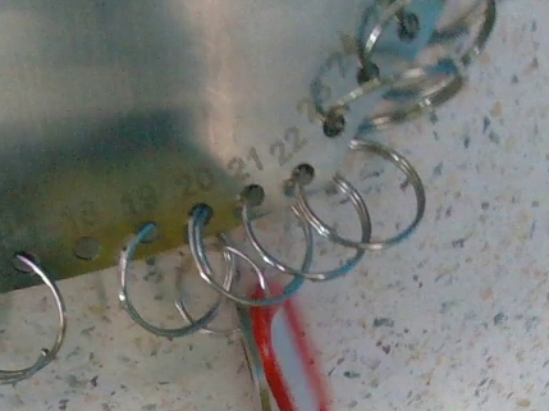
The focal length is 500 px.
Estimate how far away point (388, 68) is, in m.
0.088
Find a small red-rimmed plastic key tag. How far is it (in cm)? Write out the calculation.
Pixel: (302, 392)
Endpoints: (268, 385), (319, 365)
Size in the image = sqrt((319 - 268)^2 + (385 - 365)^2) = 55 px
Physical size ≈ 1.3 cm
Depth = focal length * physical size / size in the image = 500 * 1.3 / 55 = 11.8 cm
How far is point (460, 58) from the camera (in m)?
0.091
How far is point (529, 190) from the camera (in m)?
0.113
